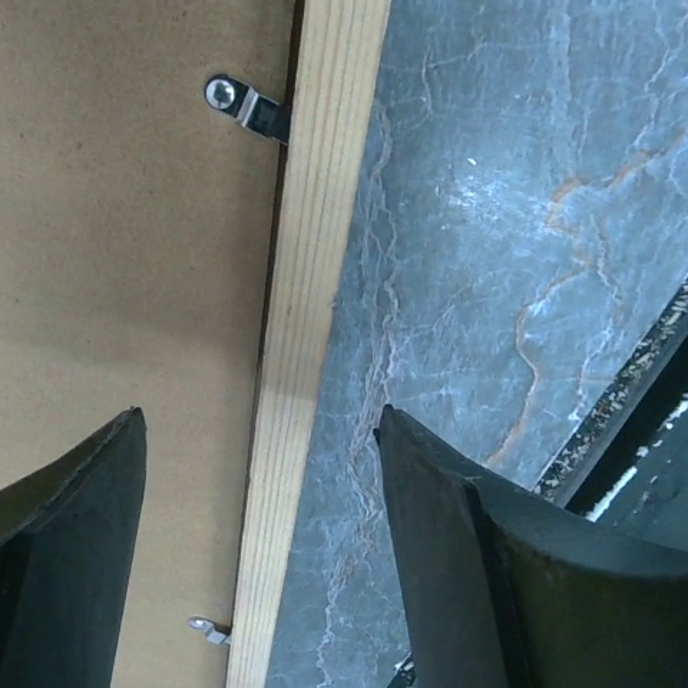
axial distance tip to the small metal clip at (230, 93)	4.1 centimeters
